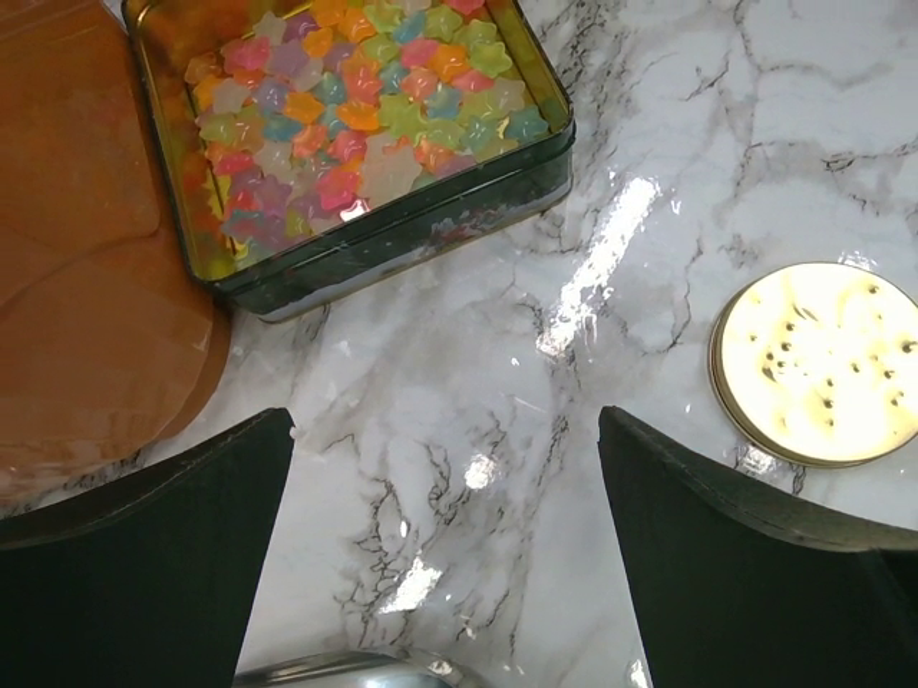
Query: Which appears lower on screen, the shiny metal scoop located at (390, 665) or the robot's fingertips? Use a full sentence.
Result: The shiny metal scoop located at (390, 665) is lower in the picture.
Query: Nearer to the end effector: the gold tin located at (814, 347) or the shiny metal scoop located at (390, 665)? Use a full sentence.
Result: The hand is nearer to either the shiny metal scoop located at (390, 665) or the gold tin located at (814, 347), and that one is the shiny metal scoop.
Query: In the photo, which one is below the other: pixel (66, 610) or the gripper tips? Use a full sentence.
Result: Pixel (66, 610) appears below the gripper tips in the photo.
